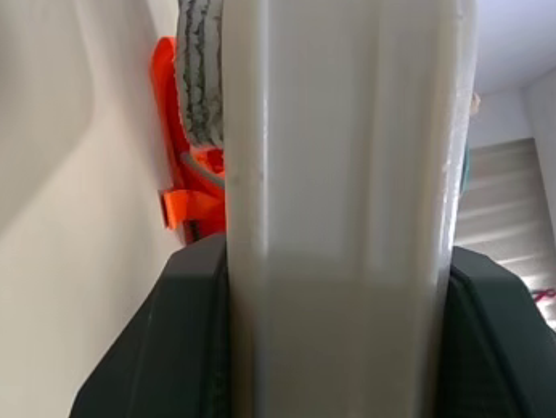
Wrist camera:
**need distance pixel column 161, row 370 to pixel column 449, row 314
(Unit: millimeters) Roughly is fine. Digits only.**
33

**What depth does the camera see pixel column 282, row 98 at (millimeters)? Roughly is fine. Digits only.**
69

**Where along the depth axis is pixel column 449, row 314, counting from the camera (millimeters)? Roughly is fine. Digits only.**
72

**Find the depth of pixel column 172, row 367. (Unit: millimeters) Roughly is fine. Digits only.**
62

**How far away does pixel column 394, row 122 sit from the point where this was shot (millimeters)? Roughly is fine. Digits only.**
68

